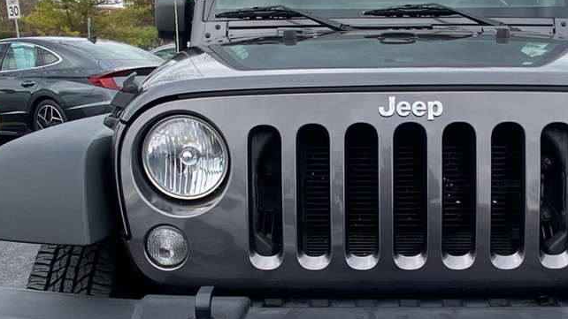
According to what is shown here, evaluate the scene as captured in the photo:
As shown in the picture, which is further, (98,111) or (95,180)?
(98,111)

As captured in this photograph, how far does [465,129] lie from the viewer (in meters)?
1.67

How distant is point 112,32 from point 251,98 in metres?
43.8

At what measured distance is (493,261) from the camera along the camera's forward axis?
65.0 inches

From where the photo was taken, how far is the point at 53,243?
1.73m

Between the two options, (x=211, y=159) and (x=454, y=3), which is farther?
(x=454, y=3)

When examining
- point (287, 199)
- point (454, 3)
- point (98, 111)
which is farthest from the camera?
point (98, 111)

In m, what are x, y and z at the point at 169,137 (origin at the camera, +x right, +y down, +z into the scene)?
(-0.26, -0.05, 1.76)

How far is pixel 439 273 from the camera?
166cm

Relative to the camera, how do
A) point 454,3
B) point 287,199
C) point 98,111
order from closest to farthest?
1. point 287,199
2. point 454,3
3. point 98,111

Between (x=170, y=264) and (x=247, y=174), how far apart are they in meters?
0.30

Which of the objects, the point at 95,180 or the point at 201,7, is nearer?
the point at 95,180

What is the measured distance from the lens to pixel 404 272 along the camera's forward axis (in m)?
1.67

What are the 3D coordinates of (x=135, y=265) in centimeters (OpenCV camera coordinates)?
(-35, 26, 181)

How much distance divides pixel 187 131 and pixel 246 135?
0.50 feet

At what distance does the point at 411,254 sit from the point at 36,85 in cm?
771

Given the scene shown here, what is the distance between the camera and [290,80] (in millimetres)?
1732

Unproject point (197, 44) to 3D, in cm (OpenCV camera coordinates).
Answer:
(-31, -43, 285)

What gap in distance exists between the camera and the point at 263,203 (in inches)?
71.0

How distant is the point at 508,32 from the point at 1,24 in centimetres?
5057

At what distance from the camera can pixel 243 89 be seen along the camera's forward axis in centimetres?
172

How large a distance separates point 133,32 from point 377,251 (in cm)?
4500

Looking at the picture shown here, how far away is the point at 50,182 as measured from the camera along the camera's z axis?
70.0 inches
